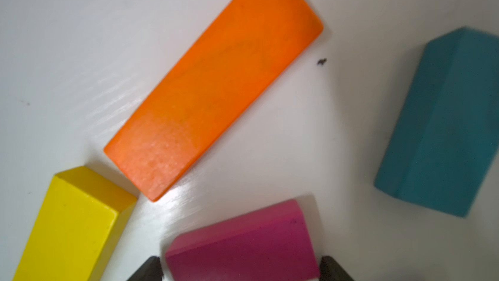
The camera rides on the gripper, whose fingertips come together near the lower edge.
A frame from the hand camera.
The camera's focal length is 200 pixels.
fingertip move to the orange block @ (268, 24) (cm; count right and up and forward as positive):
+1, +10, +2
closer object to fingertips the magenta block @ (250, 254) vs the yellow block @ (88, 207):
magenta block
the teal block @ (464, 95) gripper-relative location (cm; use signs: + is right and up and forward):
+8, +7, +1
